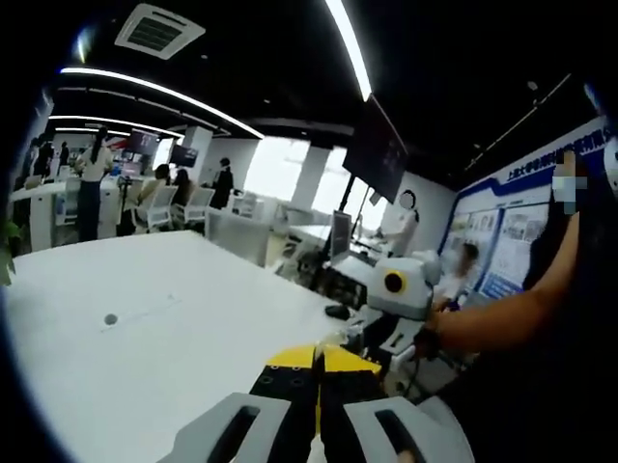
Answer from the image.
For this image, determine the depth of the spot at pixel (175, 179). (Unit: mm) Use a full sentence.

The range from the camera to the spot at pixel (175, 179) is 2484 mm.

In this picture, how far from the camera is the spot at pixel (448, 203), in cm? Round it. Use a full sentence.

From the lens, the spot at pixel (448, 203) is about 387 cm away.

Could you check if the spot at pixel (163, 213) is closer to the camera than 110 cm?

No.

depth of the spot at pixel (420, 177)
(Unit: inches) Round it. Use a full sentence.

The range from the camera to the spot at pixel (420, 177) is 159 in.

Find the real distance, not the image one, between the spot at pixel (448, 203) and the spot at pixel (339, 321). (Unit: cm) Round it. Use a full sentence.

Taking depth into account, the spot at pixel (448, 203) and the spot at pixel (339, 321) are 448 cm apart.

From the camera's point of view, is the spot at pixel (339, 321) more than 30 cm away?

Yes.

